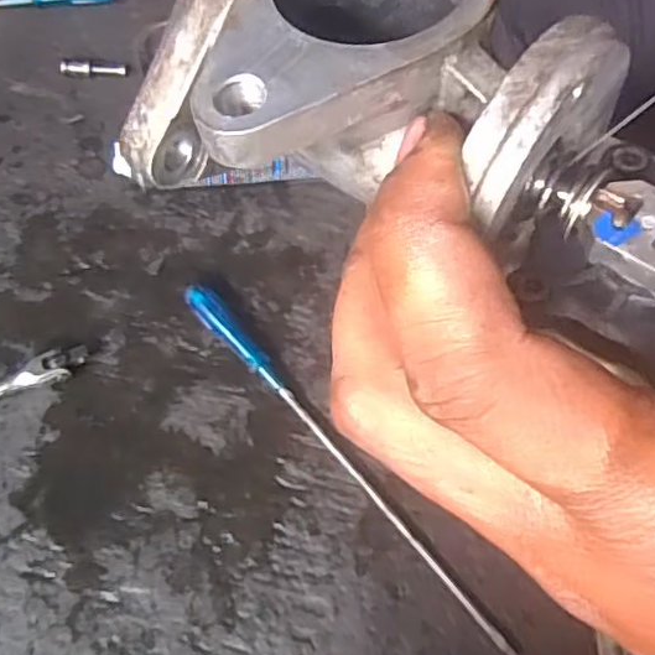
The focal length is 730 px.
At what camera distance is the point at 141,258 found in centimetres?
72.5

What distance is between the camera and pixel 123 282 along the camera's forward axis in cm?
71.2

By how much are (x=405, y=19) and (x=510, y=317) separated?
86 mm

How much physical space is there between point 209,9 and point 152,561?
539 millimetres

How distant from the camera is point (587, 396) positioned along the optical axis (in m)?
0.125

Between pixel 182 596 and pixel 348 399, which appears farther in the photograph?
pixel 182 596

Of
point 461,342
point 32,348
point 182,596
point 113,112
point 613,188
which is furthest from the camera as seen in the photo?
point 113,112

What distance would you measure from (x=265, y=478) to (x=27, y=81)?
54.2cm

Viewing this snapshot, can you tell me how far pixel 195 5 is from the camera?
153mm

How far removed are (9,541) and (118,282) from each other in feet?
0.815

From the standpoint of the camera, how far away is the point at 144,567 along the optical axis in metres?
0.609

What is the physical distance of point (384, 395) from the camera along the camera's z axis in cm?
15.6

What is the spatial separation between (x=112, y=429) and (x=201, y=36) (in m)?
0.549

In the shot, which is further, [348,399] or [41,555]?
[41,555]

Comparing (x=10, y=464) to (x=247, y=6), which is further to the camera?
(x=10, y=464)

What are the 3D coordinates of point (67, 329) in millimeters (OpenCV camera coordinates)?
(-249, 2, 687)

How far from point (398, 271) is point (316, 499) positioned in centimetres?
53.3

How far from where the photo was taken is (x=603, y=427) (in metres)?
0.125

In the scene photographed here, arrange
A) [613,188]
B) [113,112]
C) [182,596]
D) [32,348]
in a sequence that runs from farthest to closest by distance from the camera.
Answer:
1. [113,112]
2. [32,348]
3. [182,596]
4. [613,188]

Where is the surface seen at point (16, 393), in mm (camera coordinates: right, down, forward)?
(-282, 59, 651)

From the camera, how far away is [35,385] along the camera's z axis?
2.110ft

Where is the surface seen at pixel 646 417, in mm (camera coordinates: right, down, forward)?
(51, 14, 129)

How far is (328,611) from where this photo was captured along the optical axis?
1.986 ft
